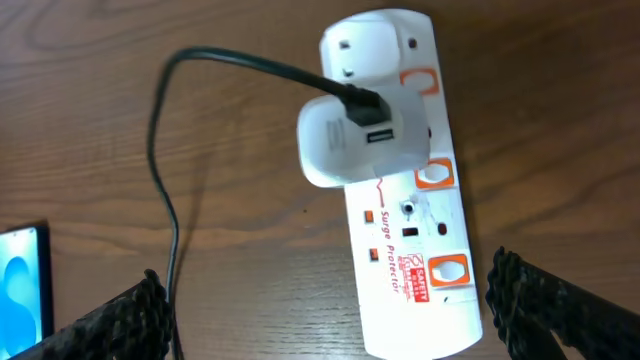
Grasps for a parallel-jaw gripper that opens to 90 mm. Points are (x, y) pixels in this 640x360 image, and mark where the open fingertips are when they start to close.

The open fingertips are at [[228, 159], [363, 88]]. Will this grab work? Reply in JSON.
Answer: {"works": false, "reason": "slips"}

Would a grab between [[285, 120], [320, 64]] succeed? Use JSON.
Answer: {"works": true}

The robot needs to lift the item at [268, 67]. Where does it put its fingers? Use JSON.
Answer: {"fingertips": [[285, 121], [292, 56]]}

